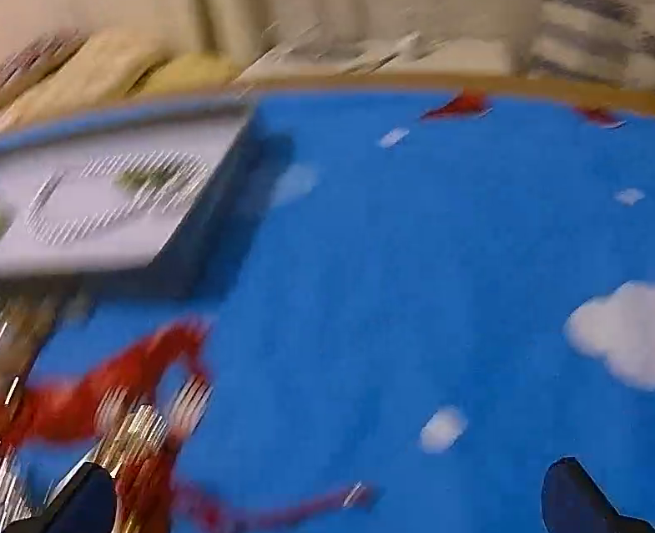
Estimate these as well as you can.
[request] Is the spot at <439, 196> nearer the camera than the spot at <290, 523> is?
[reply] no
[request] Determine whether the spot at <570, 139> is positioned farther from the camera than the spot at <427, 452>.
[reply] yes
[request] Can you see whether the spot at <391, 362> or the spot at <319, 185> is farther from the camera?
[reply] the spot at <319, 185>
